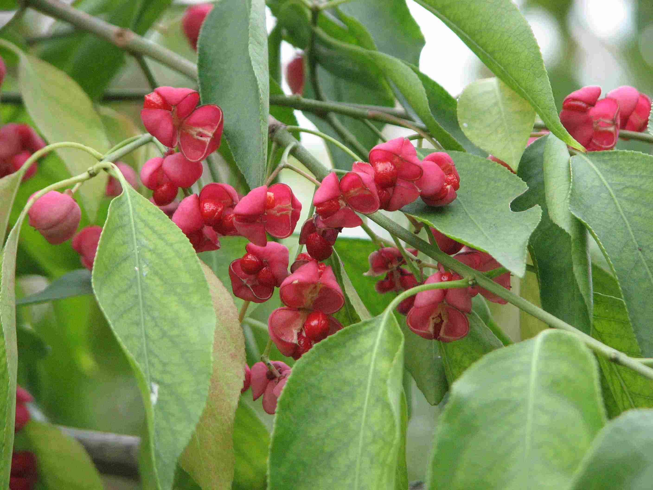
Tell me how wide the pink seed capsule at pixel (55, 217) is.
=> 1.2 centimeters
